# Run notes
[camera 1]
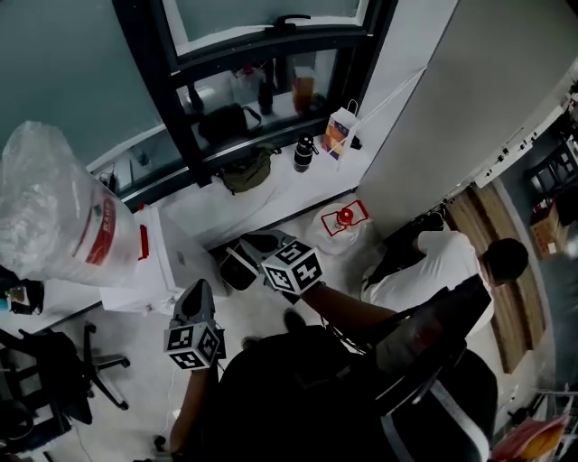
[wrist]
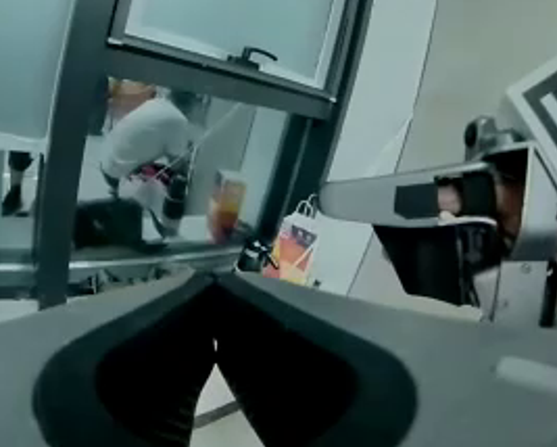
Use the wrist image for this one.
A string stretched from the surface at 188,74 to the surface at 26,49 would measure 40.0cm.
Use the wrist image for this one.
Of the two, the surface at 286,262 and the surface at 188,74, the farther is the surface at 286,262.
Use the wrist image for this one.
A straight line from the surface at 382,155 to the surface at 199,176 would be 66.9cm long.
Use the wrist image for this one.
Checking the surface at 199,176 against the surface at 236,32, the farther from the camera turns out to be the surface at 199,176.
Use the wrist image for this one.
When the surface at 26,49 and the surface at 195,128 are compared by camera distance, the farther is the surface at 195,128.
